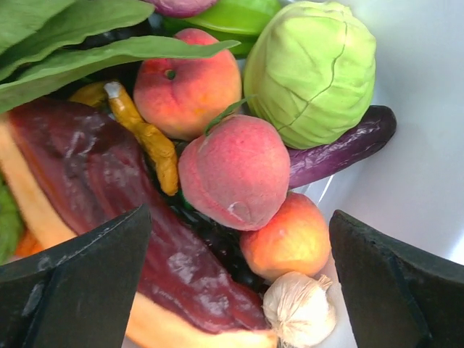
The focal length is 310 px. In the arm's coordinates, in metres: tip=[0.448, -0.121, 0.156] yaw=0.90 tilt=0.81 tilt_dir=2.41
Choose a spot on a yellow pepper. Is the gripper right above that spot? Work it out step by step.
Yellow pepper: at (156, 145)
Where the gripper would land: (235, 204)
Error right in the picture ≈ -0.051 m
Error up in the picture ≈ 0.036 m
Picture right, in the arm's axes = (cos(yaw), sin(yaw)) = (cos(0.90), sin(0.90)) = (0.622, 0.783)
Picture up, in the arm's axes = (-sin(yaw), cos(yaw)) = (-0.783, 0.622)
Move = error right × picture right + error up × picture up = -0.051 × (0.622, 0.783) + 0.036 × (-0.783, 0.622) = (-0.060, -0.018) m
New position = tip + move = (0.448, -0.121) + (-0.060, -0.018) = (0.388, -0.139) m
Length of the move = √((-0.060)² + (-0.018)²) = 0.063 m
Lined up (within 0.02 m)? 0.063 ≥ 0.02, so no
